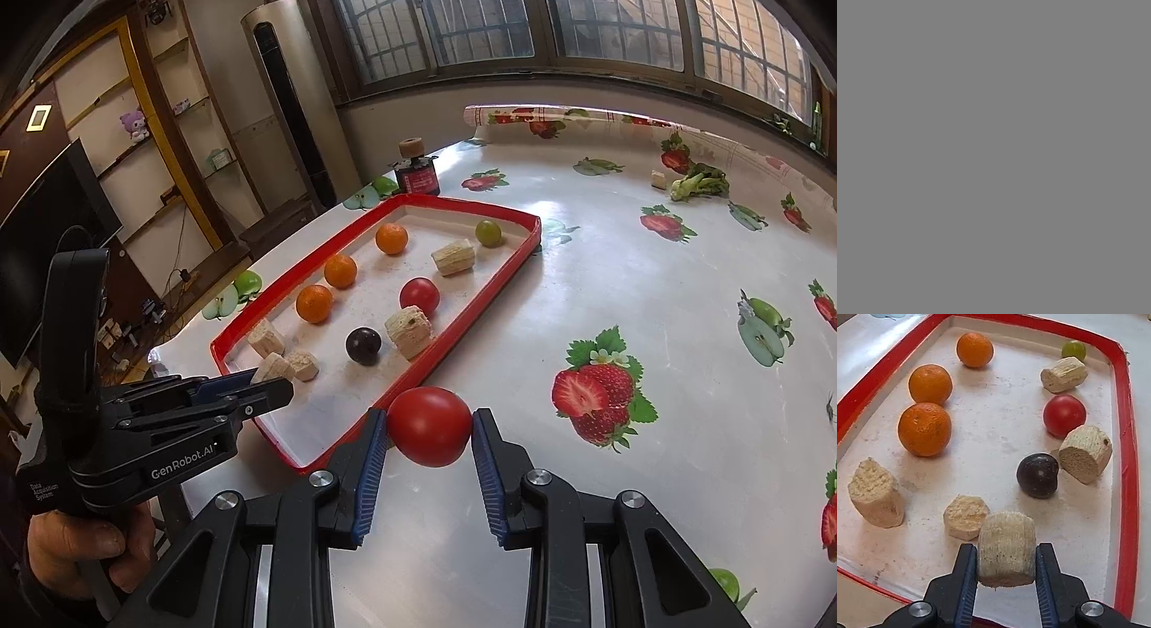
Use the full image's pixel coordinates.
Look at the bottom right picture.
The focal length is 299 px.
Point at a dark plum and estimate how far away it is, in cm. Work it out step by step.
Pixel: (1038, 475)
Endpoints: (1035, 498), (1039, 453)
Apparent size = √((1039 - 1035)² + (498 - 453)²) = 45 px
True size ≈ 2.8 cm
Depth = focal length · true size / apparent size = 299 · 2.8 / 45 = 18.6 cm
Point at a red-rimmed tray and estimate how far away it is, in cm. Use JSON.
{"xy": [1125, 429], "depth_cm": 21.7}
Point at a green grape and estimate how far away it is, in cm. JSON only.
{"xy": [1074, 350], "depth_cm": 27.9}
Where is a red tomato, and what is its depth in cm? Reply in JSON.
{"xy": [1065, 415], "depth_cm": 21.0}
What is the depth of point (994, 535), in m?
0.117
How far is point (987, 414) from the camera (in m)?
0.235
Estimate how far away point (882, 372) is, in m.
0.223
